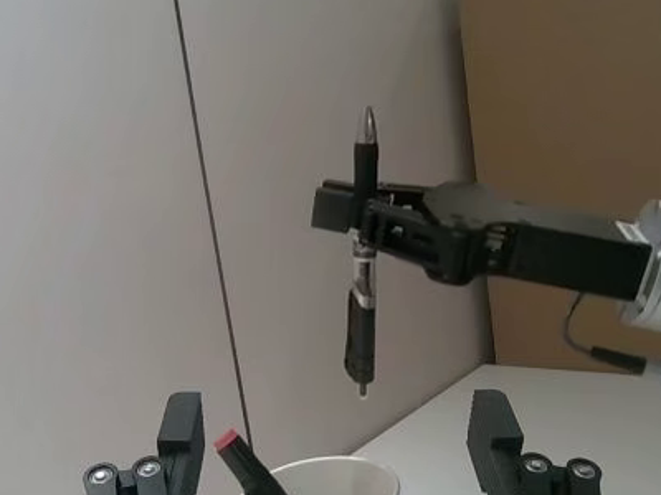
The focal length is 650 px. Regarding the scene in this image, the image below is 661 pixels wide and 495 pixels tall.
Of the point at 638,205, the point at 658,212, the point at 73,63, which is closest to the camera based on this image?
the point at 658,212

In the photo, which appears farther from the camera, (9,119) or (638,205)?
(638,205)

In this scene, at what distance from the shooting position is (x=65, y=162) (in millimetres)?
436

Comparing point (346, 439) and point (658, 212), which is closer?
point (658, 212)

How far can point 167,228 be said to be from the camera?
1.642 feet

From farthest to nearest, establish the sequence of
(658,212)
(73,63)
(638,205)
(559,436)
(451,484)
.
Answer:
(638,205) > (559,436) > (451,484) > (73,63) > (658,212)

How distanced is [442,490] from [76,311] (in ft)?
1.104

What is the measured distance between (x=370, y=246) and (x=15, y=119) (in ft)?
0.865

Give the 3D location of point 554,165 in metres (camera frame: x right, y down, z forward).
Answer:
(0.255, -0.092, 0.751)

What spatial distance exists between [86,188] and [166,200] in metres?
0.067

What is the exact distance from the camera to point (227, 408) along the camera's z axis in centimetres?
54.1

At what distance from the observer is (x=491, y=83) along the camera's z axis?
777 mm

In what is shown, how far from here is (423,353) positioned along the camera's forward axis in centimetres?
77.7

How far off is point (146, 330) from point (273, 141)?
0.211 meters

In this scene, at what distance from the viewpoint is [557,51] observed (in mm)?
721

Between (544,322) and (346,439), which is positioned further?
(544,322)

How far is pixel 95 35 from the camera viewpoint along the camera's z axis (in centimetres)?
45.7

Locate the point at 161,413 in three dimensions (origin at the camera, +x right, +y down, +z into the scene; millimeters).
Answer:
(-130, 127, 489)

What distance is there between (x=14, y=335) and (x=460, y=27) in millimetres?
667

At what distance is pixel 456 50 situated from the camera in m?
0.845

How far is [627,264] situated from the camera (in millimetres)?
276

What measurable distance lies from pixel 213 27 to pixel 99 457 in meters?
0.348

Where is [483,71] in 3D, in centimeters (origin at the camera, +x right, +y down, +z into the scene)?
(18.0, -20.7, 78.0)
